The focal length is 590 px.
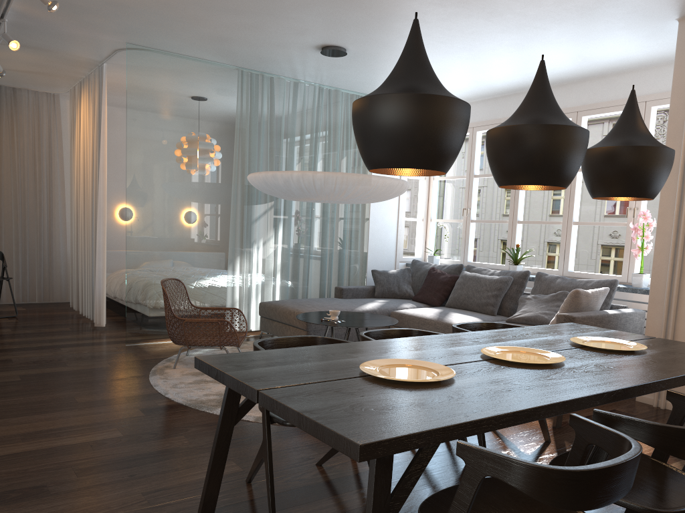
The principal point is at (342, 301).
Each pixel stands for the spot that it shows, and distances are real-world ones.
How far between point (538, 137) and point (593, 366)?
3.20 ft

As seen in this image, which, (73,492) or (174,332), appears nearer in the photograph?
(73,492)

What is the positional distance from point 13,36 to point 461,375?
17.4 ft

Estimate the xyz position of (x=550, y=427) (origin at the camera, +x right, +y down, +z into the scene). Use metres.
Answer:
(1.33, 0.81, 3.80)

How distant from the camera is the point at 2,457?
294cm

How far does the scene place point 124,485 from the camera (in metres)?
2.68

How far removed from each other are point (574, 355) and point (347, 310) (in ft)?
10.6

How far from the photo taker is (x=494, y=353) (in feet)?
8.63

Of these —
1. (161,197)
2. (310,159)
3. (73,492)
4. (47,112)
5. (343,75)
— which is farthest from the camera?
(47,112)

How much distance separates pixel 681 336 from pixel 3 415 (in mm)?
4543

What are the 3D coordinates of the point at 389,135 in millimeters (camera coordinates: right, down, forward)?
(153, -535, 1914)

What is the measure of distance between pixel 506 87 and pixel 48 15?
14.4 feet

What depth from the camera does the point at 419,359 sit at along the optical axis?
245 cm

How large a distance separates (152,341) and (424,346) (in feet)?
12.5

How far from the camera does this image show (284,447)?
3244 mm

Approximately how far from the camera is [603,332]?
3.40 m

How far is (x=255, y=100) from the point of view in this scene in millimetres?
6125

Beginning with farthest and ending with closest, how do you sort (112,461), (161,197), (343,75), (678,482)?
(343,75) > (161,197) > (112,461) > (678,482)

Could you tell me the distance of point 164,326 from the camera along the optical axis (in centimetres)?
587

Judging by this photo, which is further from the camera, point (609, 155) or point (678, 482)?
point (609, 155)

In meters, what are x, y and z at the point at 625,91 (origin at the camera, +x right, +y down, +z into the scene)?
(2.63, -1.94, 5.49)

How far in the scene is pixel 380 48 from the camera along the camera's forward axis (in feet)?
17.0

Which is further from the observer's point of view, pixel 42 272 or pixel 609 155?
pixel 42 272
